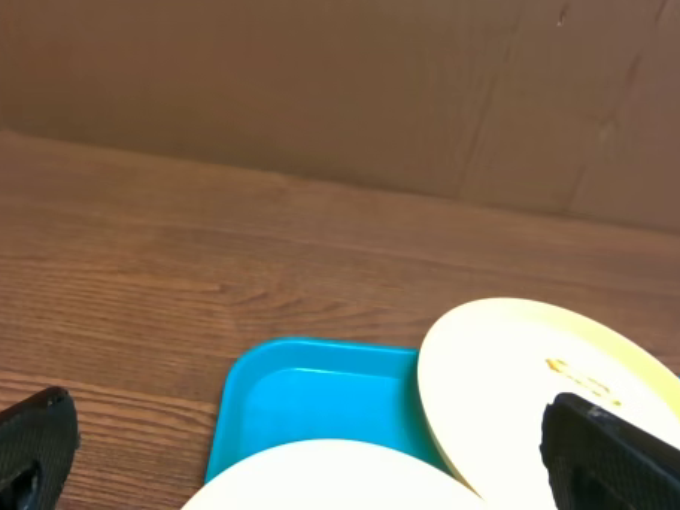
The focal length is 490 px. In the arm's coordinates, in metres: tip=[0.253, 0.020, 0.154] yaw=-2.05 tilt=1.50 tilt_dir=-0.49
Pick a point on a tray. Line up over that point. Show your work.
Tray: at (296, 407)
Spot straight below the gripper: below the picture
Offset right in the picture ~ 0.014 m
Offset up in the picture ~ 0.142 m
Picture right, in the arm's axes = (cos(yaw), sin(yaw)) = (cos(-2.05), sin(-2.05)) = (-0.461, -0.887)
Picture up, in the arm's axes = (-sin(yaw), cos(yaw)) = (0.887, -0.461)
Move = offset right * picture right + offset up * picture up = 0.014 * (-0.461, -0.887) + 0.142 * (0.887, -0.461) = (0.119, -0.078) m
Goal = tip + move = (0.253, 0.020) + (0.119, -0.078) = (0.372, -0.058) m
Distance to move = sqrt(0.119**2 + (-0.078)**2) = 0.142 m
Already lined up (within 0.02 m)? 0.142 >= 0.02, so no
